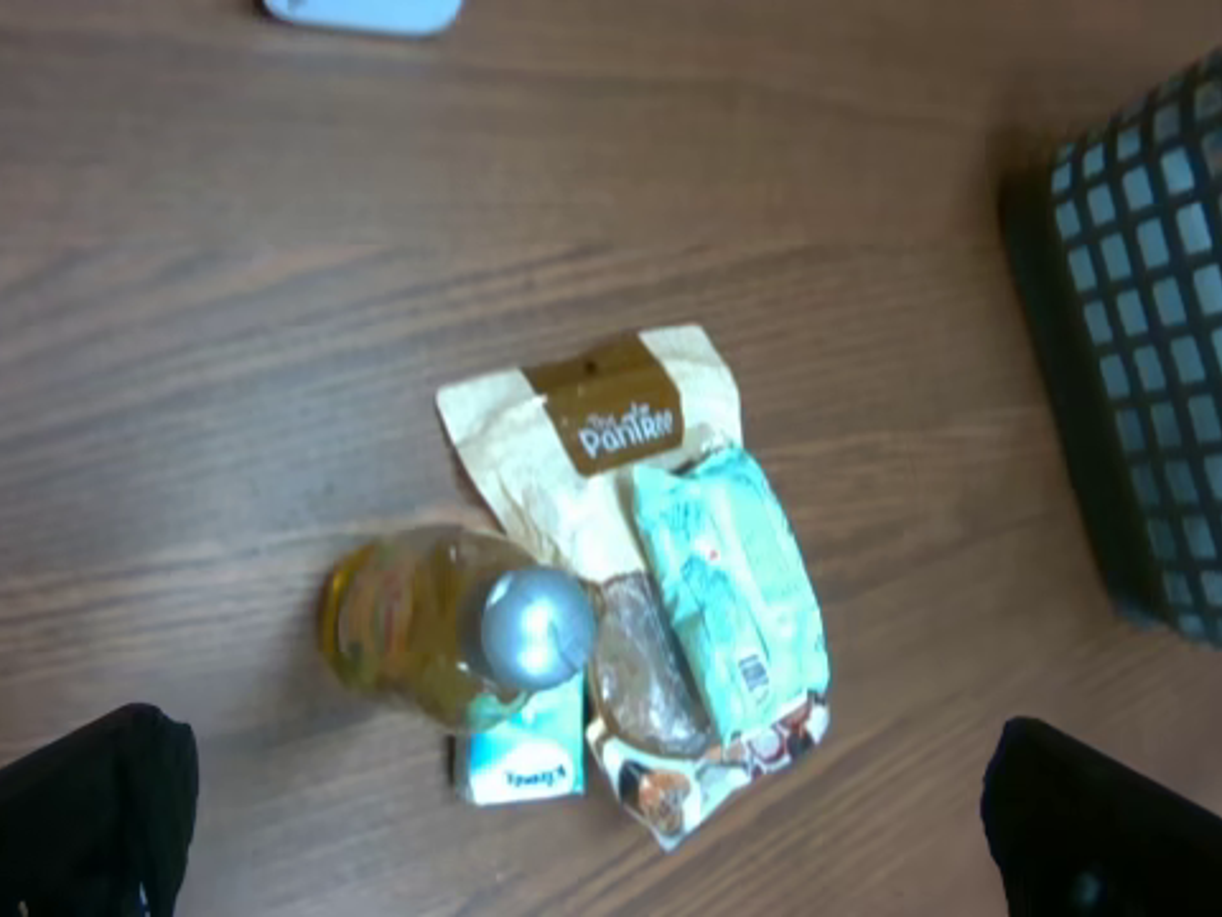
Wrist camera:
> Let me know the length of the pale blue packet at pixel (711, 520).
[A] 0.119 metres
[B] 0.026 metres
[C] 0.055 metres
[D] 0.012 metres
[A]
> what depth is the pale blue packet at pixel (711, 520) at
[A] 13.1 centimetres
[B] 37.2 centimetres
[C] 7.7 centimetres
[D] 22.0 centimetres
[B]
